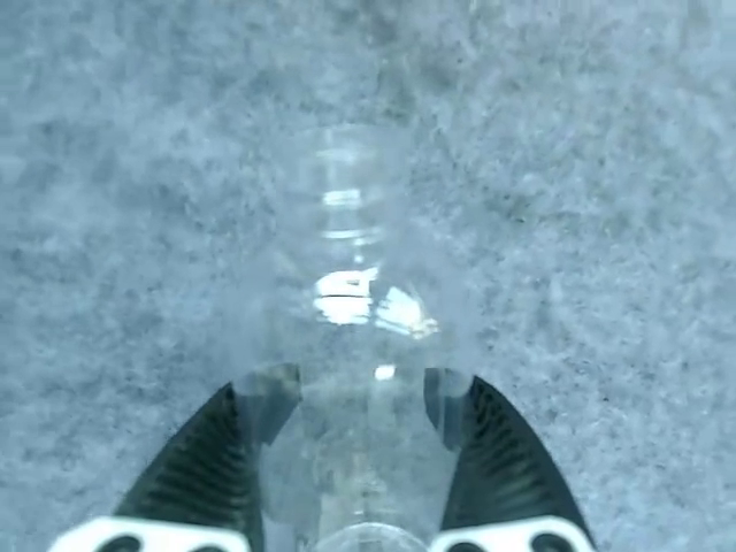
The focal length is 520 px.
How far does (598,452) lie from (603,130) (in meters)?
0.088

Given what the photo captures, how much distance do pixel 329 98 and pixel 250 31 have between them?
2.5 cm

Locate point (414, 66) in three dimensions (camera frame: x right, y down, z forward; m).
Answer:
(0.009, -0.054, 0.134)

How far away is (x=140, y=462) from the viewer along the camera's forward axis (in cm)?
13.5

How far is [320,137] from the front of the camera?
0.437 ft

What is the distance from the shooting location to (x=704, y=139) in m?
0.141

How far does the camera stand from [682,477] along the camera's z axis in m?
0.146

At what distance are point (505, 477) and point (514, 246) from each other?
67mm

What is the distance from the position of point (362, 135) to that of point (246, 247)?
0.042 metres

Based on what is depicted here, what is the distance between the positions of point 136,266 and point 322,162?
0.054 meters

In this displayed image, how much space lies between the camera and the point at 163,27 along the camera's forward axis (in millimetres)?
130

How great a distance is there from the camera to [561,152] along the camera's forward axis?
0.139 m

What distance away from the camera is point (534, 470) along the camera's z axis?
8.8 centimetres

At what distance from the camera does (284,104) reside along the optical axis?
0.133m

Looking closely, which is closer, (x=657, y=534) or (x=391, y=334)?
(x=391, y=334)

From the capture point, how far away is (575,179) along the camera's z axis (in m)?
0.139

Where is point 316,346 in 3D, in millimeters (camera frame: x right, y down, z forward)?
(-15, 17, 123)

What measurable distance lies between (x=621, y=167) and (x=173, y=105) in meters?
0.118

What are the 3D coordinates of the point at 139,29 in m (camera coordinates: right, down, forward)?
(-0.060, -0.061, 0.129)
